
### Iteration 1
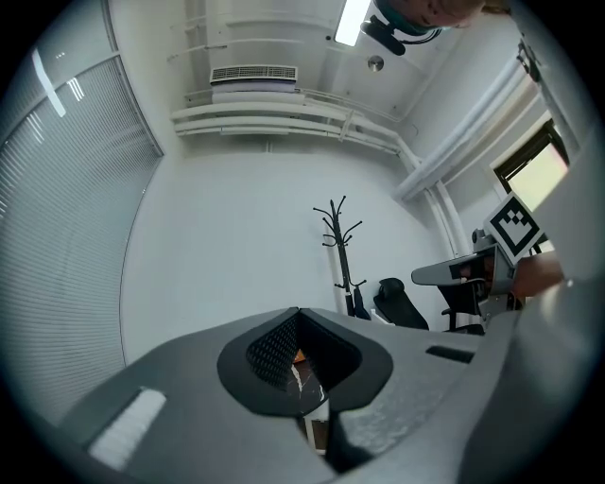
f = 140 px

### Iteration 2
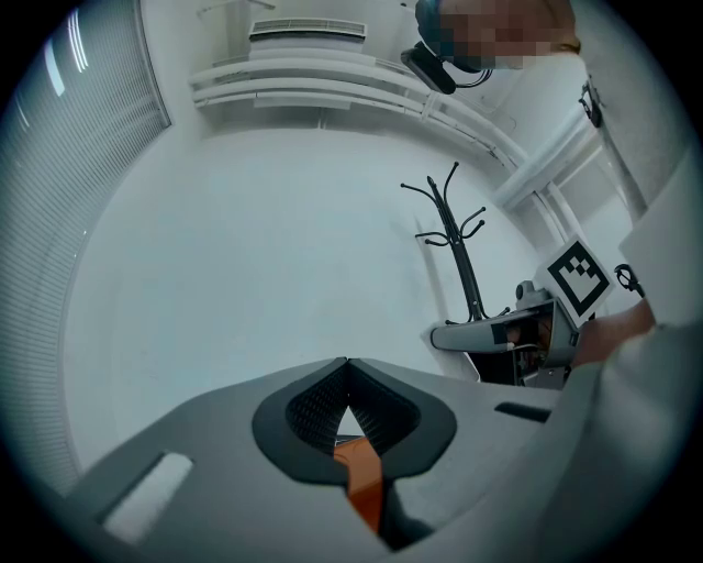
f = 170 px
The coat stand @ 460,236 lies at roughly 2 ft from the camera.
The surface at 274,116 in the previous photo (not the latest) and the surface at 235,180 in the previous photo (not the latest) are 3 ft apart.
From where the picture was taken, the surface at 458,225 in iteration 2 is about 3 ft away.
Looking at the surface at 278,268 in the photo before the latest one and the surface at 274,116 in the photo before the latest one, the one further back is the surface at 274,116 in the photo before the latest one.
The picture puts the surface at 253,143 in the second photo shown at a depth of 3 ft.
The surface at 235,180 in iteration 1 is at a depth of 4 ft.
